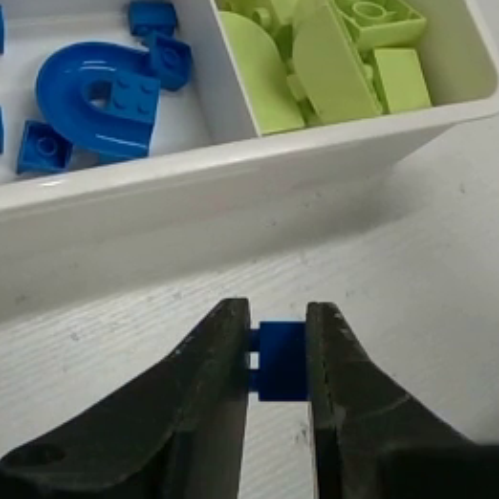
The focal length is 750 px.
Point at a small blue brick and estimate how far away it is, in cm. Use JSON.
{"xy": [282, 356], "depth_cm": 14.4}
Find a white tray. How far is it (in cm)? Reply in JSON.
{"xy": [142, 178], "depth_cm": 19.8}
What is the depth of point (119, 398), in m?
0.094
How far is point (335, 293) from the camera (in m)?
0.281
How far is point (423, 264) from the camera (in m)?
0.301
